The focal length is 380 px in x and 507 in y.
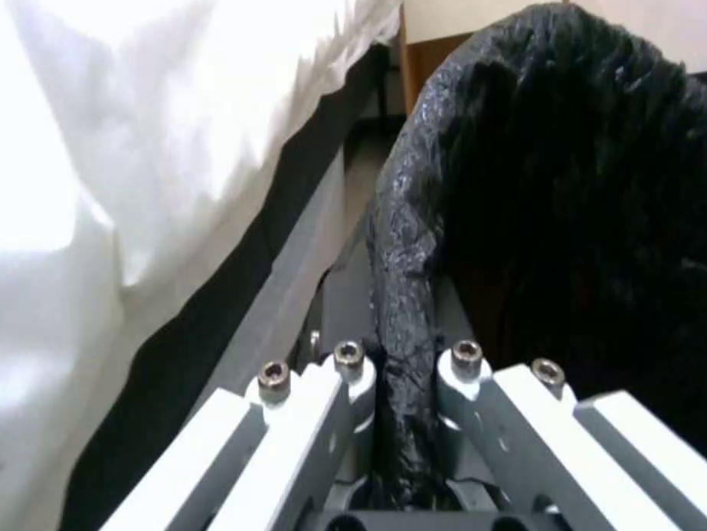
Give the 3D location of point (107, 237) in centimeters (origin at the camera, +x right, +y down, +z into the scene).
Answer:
(-12.3, -1.0, 18.5)

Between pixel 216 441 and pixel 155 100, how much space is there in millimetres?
191

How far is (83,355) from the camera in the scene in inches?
6.94

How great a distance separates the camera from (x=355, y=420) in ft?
0.296

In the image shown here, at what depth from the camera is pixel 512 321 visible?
0.672 feet

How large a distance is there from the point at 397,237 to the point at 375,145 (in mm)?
1237

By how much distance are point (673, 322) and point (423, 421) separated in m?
0.171

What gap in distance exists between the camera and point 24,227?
14.0 centimetres

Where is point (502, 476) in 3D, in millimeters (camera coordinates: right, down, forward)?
(32, 34, 81)

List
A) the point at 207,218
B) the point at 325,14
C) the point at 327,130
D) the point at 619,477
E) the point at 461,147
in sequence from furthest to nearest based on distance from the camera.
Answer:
the point at 327,130 > the point at 325,14 > the point at 207,218 > the point at 461,147 > the point at 619,477

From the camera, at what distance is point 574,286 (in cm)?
19.7

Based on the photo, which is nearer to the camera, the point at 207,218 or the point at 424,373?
the point at 424,373

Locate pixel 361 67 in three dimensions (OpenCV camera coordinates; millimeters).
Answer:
(21, -365, 918)

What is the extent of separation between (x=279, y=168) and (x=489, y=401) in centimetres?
45.3

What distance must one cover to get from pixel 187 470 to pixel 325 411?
27mm

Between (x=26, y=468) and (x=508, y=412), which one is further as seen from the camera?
(x=26, y=468)

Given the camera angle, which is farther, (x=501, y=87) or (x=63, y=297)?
(x=63, y=297)

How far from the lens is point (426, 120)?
0.120 metres

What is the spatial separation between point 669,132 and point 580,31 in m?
0.058

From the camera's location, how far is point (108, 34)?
180 millimetres

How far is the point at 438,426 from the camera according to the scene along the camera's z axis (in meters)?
0.092

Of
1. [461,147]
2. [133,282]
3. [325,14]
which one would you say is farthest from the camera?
[325,14]

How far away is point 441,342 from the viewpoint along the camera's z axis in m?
0.099
